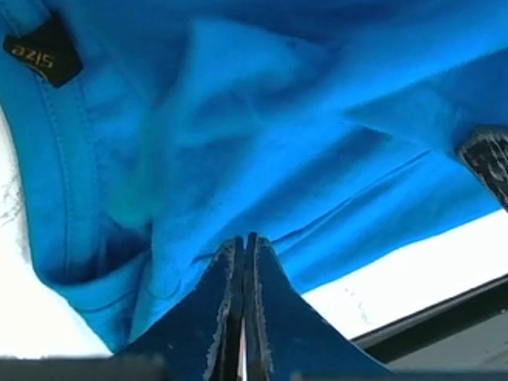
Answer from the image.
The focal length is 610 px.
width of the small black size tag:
0.014 meters
